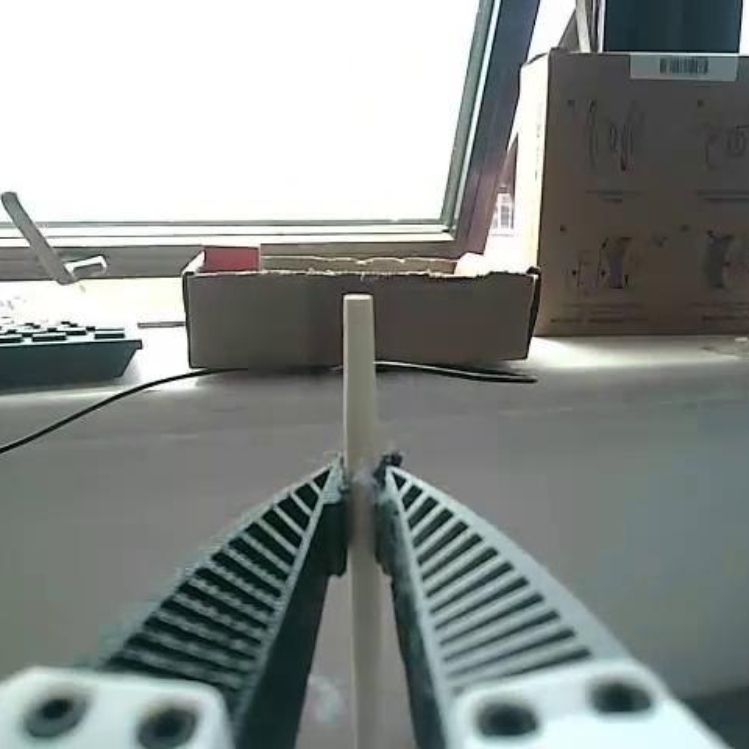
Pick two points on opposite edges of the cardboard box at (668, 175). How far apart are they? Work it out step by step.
Real size ≈ 18.1 cm
Opposite edges: (665, 334), (671, 51)
Size in pixels = √((671 - 665)² + (334 - 51)²) = 283 px
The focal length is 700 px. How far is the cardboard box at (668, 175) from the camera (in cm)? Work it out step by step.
Depth = focal length · real size / size in pixels = 700 · 18.1 / 283 = 44.8 cm
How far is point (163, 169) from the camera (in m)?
0.692
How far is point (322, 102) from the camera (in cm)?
69.5
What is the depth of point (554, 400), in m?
0.403
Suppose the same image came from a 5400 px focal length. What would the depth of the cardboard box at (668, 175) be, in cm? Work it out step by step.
Depth = focal length · real size / size in pixels = 5400 · 18.1 / 283 = 345.4 cm
